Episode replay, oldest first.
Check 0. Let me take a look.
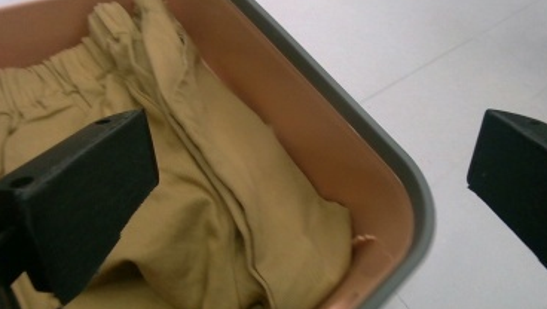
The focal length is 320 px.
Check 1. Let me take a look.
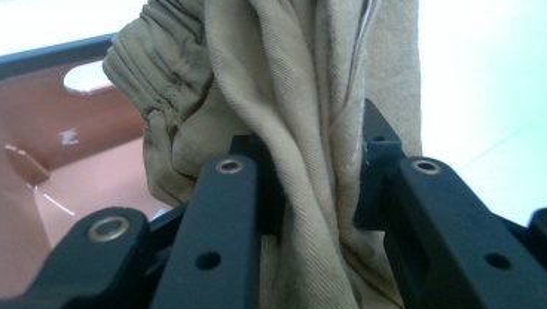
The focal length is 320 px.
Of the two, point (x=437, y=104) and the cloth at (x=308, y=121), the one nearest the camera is the cloth at (x=308, y=121).
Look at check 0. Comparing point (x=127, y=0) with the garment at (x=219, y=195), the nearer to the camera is the garment at (x=219, y=195).
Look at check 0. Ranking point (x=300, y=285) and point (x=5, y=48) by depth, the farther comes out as point (x=5, y=48).
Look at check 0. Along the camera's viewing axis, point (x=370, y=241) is 177 mm out.
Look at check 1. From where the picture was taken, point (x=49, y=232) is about 203 mm away.
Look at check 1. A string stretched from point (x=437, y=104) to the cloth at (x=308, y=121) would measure 302 mm.
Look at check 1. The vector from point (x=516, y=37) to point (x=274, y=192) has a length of 508 mm.
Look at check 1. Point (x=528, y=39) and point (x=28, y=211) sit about 591 mm from each other.
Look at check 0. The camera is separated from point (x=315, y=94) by 178 mm.
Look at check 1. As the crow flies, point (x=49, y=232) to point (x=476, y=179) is 348 mm.
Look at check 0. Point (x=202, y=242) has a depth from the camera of 153 mm.
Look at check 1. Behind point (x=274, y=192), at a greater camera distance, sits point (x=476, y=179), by 215 mm.
